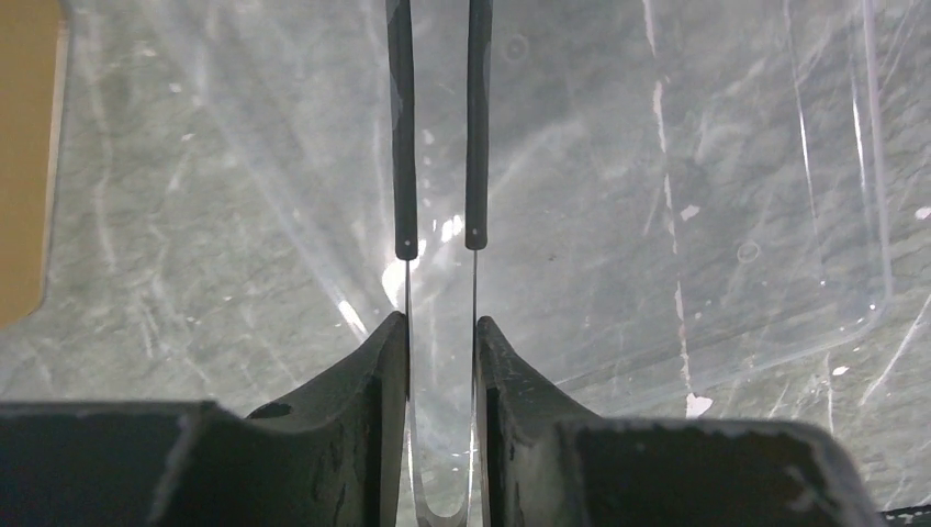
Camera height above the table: 21.5 cm
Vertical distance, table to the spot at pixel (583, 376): 0.0 cm
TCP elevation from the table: 8.9 cm
